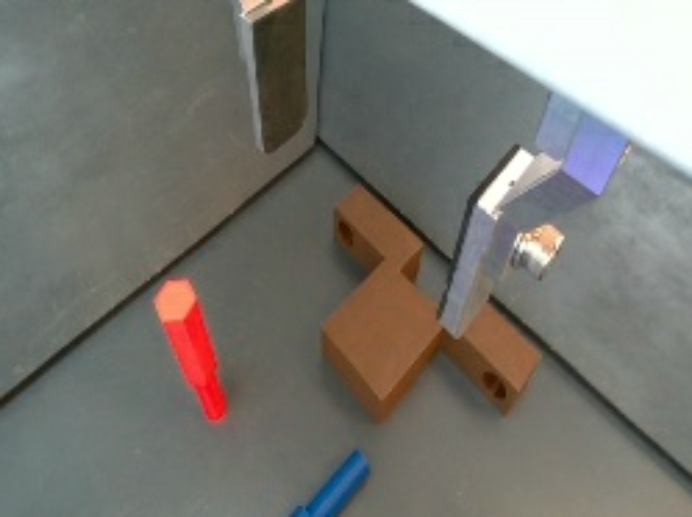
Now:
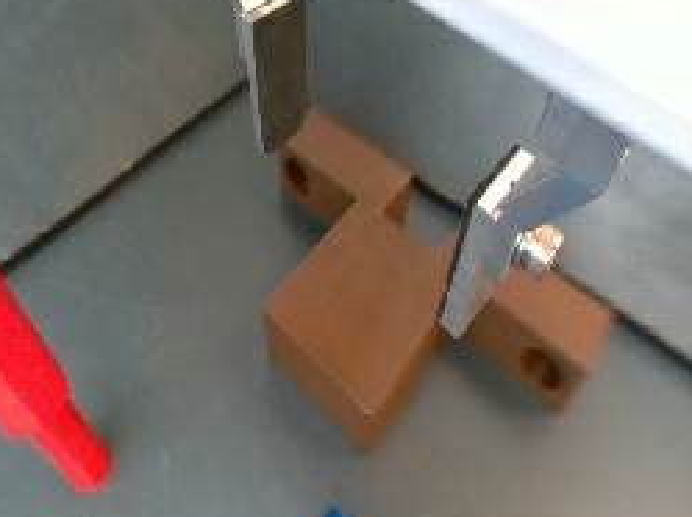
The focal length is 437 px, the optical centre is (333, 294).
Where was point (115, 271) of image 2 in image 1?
[224, 286]
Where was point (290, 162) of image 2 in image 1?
[342, 223]
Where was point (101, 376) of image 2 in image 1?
[219, 355]
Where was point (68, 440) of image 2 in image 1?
[212, 391]
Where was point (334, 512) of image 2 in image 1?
[357, 453]
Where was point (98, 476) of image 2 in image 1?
[220, 414]
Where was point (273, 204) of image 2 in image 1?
[329, 249]
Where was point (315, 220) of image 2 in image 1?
[356, 268]
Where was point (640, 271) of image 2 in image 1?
[572, 328]
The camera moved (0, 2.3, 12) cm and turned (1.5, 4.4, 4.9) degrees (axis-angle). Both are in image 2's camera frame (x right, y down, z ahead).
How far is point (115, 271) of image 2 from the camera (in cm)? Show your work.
Match in image 1: (224, 286)
Lens distortion: small
Corrected for the turn = (224, 286) rotated by (-1.5, -4.4, -4.9) degrees = (188, 308)
Disparity in x = 188 − 115 = 73 px
Pixels from centre = 188 − 333 = -145 px
Depth = (focal length × move right − pixels from centre × move ahead) ÷ disparity = (437 × 0 − (-145) × 12) ÷ 73 = (0 − (-1740)) ÷ 73 = 1740 ÷ 73 = 23.8 cm
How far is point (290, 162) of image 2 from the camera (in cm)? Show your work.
Match in image 1: (342, 223)
Lens distortion: small, but non-square pixels can throw off triangulation
Depth ≈ 25.6 cm
